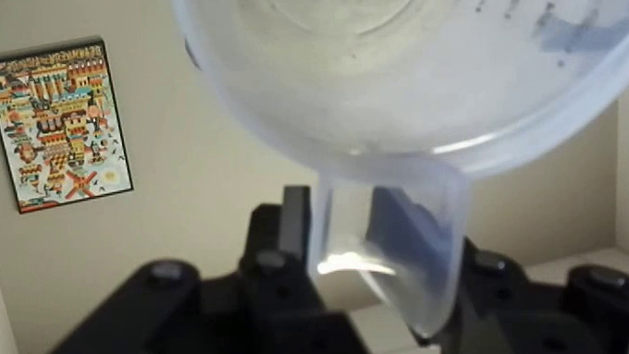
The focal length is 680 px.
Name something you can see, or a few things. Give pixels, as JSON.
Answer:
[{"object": "jar", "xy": [549, 51]}]

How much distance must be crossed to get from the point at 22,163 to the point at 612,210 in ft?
11.79

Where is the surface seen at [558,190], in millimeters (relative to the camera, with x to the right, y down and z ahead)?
(1454, 78, 4389)

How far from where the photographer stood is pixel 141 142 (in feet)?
12.45

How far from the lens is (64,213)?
12.429 ft

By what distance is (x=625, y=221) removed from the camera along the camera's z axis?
4484mm

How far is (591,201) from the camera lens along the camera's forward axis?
14.702 feet

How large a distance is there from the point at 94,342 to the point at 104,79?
371.8 centimetres

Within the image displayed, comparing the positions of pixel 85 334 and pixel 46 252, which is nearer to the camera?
pixel 85 334

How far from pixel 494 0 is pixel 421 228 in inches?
2.93

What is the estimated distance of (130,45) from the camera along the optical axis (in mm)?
3592

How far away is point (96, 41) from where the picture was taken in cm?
352.1

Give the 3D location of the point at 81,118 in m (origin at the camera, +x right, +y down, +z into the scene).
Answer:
(-1.295, -0.325, 3.643)

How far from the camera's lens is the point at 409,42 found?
201mm

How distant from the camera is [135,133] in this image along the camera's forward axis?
3766 mm

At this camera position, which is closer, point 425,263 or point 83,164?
point 425,263

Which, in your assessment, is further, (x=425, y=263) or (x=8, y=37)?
(x=8, y=37)

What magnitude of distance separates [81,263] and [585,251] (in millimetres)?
3157
